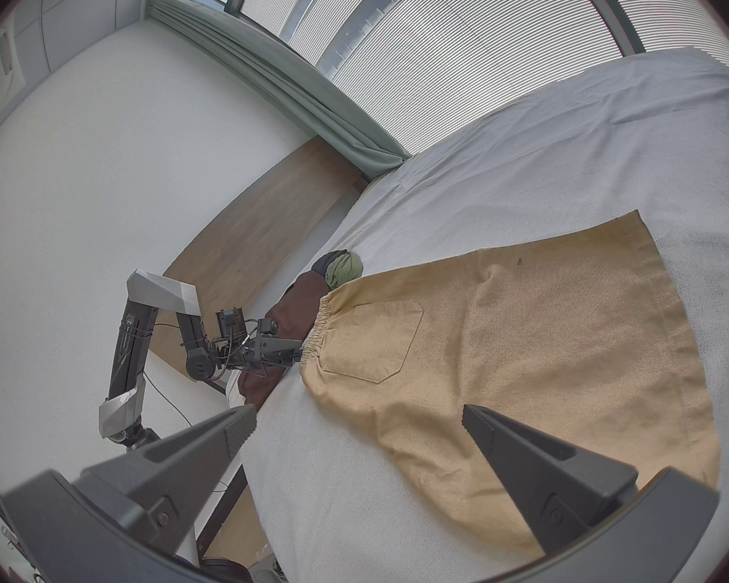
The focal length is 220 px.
From the viewpoint of this photo, the spot at [250, 230] is 0.986 m away.
Straight-line distance, the spot at [250, 230] to the spot at [481, 344]: 1.083 m.
In camera coordinates, the spot at [194, 116] has a depth of 0.854 m.
Looking through the camera, the spot at [280, 226] is about 1.071 m away.
The distance from the camera to the spot at [429, 434] is 0.164 m.
The depth gap between the spot at [481, 344] and the farther spot at [487, 150] is 0.302 m.
The camera is separated from the spot at [372, 243] by 0.614 m.
The real-world distance between the spot at [194, 116] and the spot at [429, 434] is approximately 1.632 m.
